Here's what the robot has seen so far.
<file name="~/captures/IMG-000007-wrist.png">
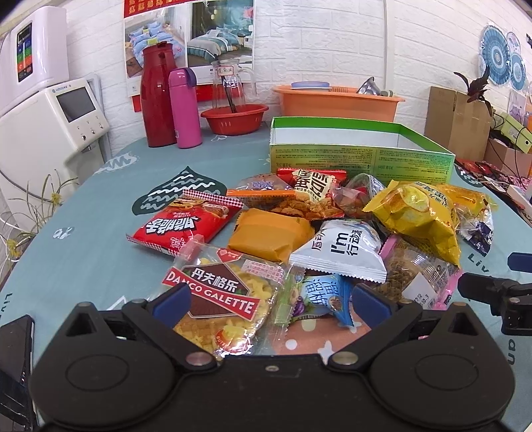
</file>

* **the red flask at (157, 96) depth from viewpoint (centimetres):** 52.4
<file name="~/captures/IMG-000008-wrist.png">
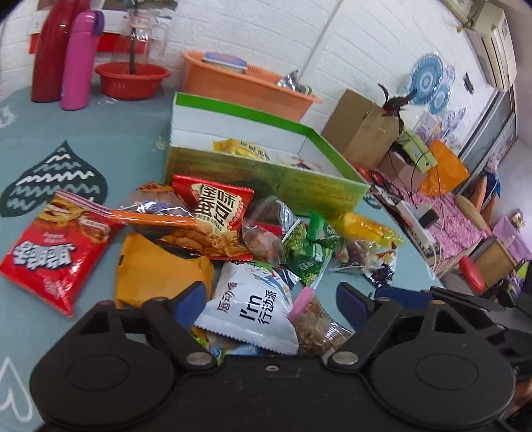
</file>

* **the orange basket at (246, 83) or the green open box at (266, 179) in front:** green open box
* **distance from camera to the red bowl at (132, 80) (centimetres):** 37.1
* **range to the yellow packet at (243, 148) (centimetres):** 28.5
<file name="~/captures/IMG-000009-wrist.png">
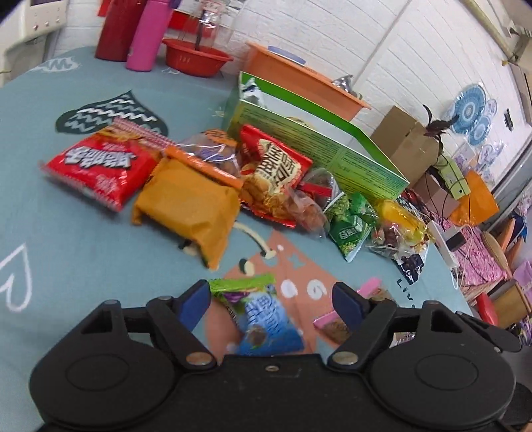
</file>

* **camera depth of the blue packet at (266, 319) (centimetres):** 13.6
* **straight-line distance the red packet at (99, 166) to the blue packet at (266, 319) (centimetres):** 15.9
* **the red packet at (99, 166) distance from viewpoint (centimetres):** 14.8
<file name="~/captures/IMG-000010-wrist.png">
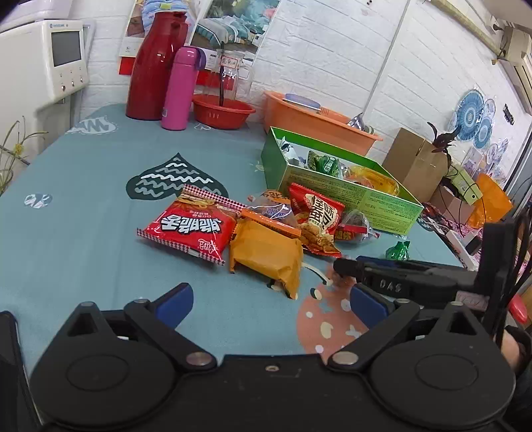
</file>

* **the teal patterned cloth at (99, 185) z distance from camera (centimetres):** 27.7
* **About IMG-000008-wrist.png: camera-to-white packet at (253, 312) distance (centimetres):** 16.8
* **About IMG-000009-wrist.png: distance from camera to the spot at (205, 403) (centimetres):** 4.4
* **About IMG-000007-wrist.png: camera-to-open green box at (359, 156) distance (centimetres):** 29.5
